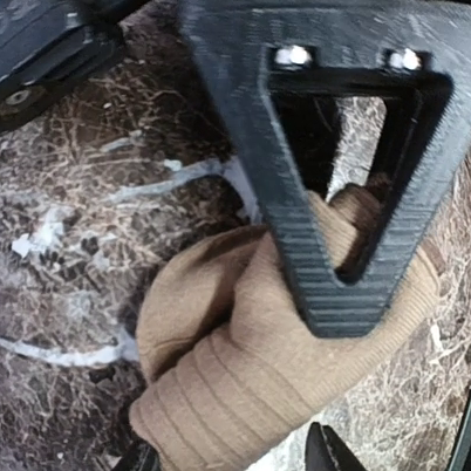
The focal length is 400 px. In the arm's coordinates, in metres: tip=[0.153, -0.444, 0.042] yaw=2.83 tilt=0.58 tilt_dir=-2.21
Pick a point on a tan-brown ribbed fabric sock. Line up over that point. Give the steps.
Tan-brown ribbed fabric sock: at (239, 373)
Spot straight below the gripper: (237, 446)
Gap right in the image: about 0.000 m
Gap up in the image: about 0.021 m
Image right, in the arm's axes = (cos(yaw), sin(yaw)) = (cos(2.83), sin(2.83)) = (-0.952, 0.307)
Image up, in the arm's axes = (-sin(yaw), cos(yaw)) = (-0.307, -0.952)
Move = gap right * image right + gap up * image up = 0.000 * (-0.952, 0.307) + 0.021 * (-0.307, -0.952) = (-0.006, -0.020) m
Goal = tip + move = (0.153, -0.444) + (-0.006, -0.020) = (0.147, -0.464) m
Distance to move = sqrt((-0.006)^2 + (-0.020)^2) = 0.021 m
Lined up already (within 0.02 m)? 0.021 >= 0.02, so no
